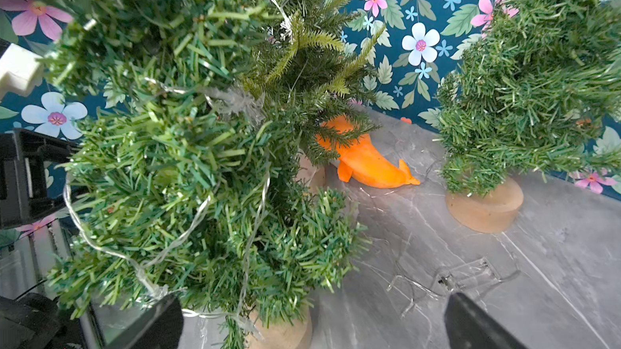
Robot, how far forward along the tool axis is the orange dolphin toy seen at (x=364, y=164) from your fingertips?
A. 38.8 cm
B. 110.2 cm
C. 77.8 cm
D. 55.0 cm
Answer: A.
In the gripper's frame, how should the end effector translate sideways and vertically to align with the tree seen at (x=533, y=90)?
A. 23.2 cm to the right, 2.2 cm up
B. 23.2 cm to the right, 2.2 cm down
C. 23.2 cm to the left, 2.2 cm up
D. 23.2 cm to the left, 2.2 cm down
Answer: A.
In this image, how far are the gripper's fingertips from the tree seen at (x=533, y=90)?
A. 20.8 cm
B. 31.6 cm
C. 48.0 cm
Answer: B.
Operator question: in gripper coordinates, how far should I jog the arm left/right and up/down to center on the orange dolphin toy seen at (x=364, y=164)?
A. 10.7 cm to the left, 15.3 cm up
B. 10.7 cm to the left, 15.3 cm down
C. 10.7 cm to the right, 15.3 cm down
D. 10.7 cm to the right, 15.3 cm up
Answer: C.
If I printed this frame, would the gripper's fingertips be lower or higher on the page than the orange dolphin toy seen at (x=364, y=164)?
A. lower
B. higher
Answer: A.
